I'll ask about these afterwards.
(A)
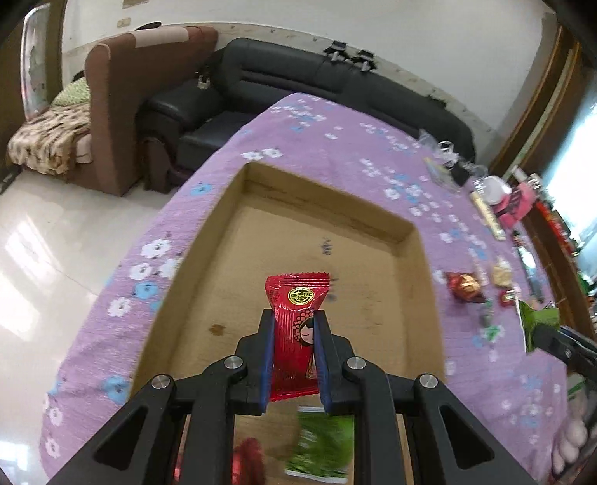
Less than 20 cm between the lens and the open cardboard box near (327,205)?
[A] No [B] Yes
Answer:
[A]
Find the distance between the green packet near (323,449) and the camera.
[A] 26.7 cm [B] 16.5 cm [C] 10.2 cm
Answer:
[C]
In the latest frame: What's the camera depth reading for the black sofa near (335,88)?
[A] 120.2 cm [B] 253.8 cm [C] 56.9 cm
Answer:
[A]
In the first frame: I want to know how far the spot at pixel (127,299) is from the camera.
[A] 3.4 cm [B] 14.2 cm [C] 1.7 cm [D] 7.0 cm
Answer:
[B]
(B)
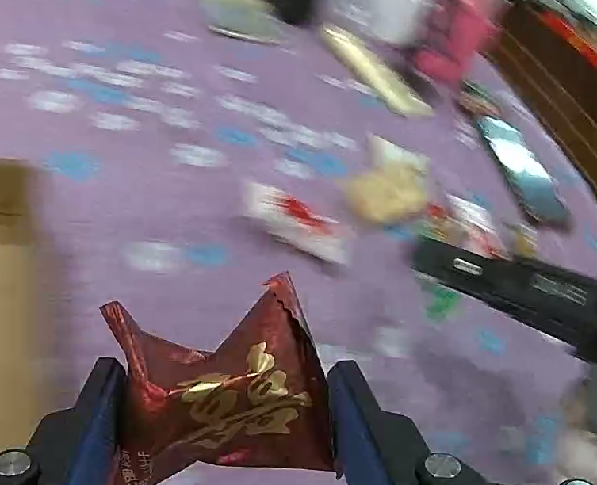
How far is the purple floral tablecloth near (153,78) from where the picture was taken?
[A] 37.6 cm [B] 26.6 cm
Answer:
[A]
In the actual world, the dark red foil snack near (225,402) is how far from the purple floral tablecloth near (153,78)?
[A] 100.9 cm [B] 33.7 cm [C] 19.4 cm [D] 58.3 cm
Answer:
[B]
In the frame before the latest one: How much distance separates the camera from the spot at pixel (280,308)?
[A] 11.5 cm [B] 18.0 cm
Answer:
[A]
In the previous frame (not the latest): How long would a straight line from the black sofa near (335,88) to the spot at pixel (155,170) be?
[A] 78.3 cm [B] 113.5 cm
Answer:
[B]
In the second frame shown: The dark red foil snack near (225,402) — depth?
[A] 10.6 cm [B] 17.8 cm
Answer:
[A]
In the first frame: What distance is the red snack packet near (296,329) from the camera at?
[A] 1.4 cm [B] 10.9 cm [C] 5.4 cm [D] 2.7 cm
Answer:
[B]
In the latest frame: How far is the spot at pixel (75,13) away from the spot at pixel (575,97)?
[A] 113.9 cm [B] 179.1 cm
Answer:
[A]
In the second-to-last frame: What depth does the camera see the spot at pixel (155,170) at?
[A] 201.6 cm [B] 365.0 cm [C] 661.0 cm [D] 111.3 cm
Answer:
[D]
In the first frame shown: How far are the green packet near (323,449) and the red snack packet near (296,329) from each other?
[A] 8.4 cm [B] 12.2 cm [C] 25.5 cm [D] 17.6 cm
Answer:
[A]
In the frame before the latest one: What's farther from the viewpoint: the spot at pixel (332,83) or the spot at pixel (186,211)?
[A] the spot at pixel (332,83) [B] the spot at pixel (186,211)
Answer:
[A]
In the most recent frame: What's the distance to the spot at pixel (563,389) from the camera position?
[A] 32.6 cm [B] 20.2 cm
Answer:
[A]
